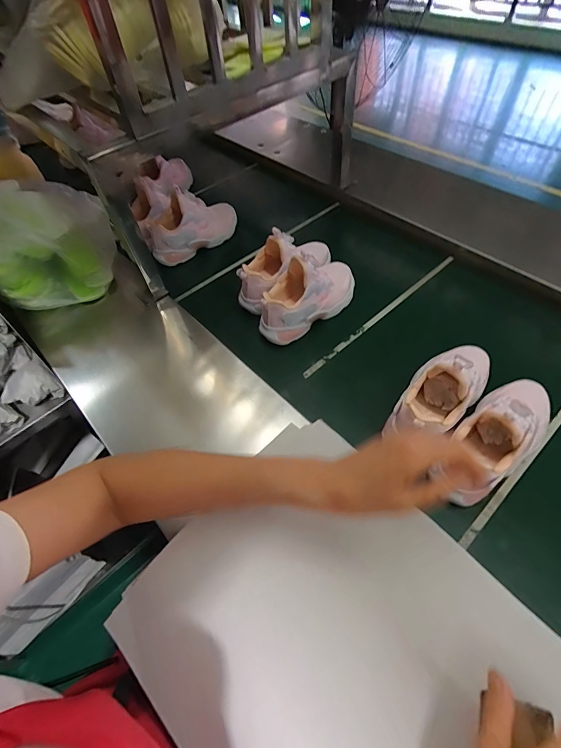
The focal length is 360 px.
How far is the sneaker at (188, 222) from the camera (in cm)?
82.5
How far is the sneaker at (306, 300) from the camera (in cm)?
64.8
